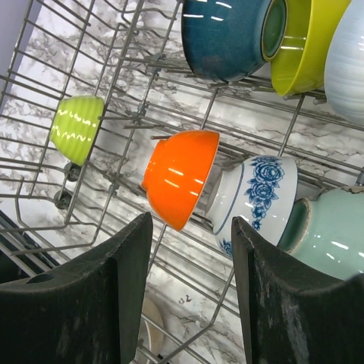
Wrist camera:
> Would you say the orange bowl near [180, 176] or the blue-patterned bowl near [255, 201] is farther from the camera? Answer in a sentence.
Between the orange bowl near [180, 176] and the blue-patterned bowl near [255, 201], the more distant from the lens is the orange bowl.
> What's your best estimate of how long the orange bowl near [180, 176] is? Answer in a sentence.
End to end, the orange bowl near [180, 176] spans about 9.7 cm.
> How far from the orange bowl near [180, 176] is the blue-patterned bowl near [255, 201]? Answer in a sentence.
As the crow flies, the blue-patterned bowl near [255, 201] to the orange bowl near [180, 176] is 7.8 cm.
